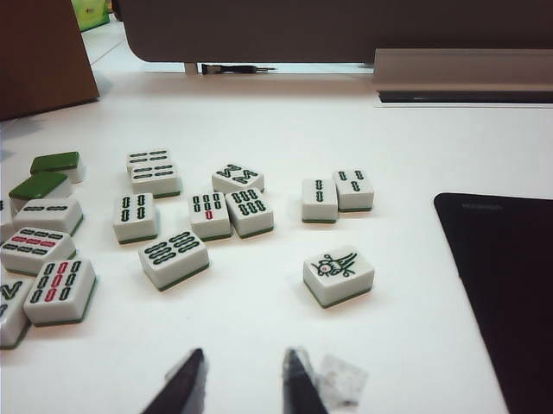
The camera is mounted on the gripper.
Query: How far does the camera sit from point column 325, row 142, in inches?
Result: 19.5 in
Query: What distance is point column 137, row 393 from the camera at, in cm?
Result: 22.9 cm
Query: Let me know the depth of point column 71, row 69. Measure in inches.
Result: 22.5 in
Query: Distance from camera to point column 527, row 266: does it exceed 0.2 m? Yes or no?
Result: yes
